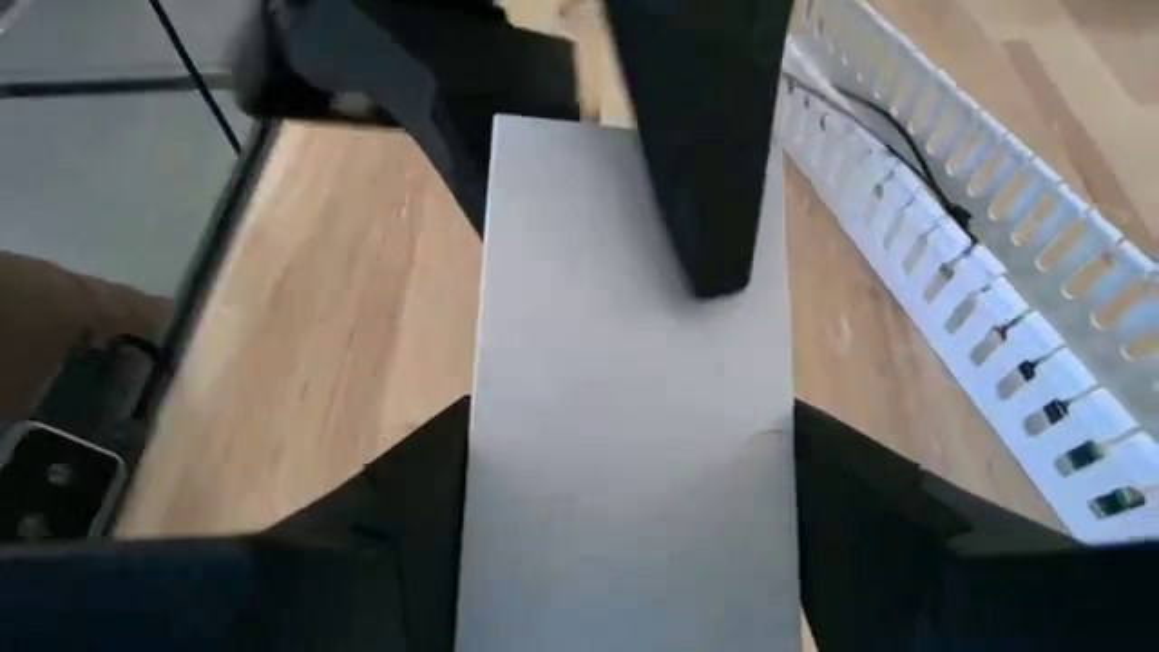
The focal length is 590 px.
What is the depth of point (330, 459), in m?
0.227
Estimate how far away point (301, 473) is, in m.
0.225
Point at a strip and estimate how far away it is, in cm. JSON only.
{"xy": [623, 379], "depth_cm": 8.8}
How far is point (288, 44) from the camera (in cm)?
12.1
